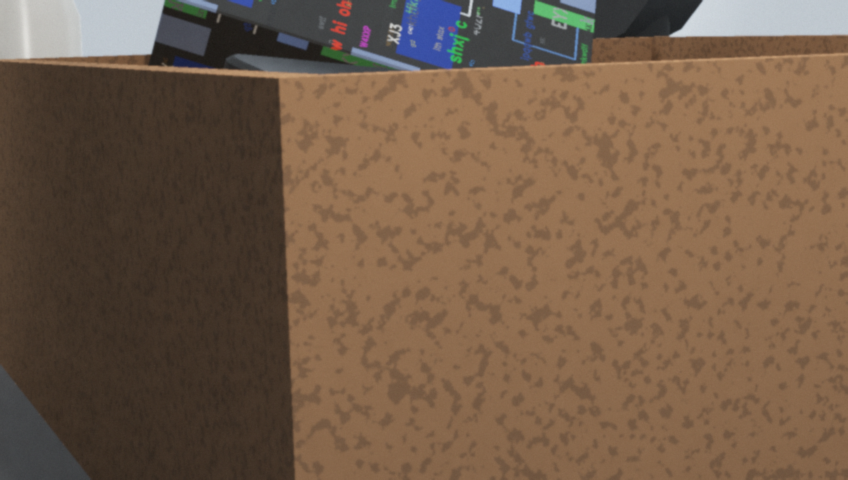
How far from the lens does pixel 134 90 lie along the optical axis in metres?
0.397

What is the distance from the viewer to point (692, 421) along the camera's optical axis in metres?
0.324

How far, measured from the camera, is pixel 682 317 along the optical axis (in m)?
0.321

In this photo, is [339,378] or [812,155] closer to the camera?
[339,378]

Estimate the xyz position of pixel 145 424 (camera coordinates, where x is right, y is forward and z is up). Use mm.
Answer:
(-68, 413, -45)

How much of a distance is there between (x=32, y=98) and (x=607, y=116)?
0.926 ft

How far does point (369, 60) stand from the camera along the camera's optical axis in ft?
2.085

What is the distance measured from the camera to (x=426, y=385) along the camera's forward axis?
303 mm

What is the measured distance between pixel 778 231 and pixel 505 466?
0.232 ft

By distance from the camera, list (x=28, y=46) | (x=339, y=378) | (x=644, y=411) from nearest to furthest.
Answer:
(x=339, y=378), (x=644, y=411), (x=28, y=46)

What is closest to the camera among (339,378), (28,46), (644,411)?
(339,378)

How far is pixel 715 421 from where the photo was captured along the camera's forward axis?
0.326 meters

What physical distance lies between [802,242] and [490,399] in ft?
0.233

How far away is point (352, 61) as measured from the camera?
637mm

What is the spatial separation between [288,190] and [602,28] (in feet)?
1.945

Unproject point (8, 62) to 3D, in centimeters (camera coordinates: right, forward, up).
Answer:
(-14.4, 58.7, 6.2)

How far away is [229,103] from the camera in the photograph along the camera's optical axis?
0.318 metres

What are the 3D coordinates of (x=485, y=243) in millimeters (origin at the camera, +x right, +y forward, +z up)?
(11, 304, -1)

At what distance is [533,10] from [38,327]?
241 mm

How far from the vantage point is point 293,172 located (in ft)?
0.951

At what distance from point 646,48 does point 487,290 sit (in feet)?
1.518
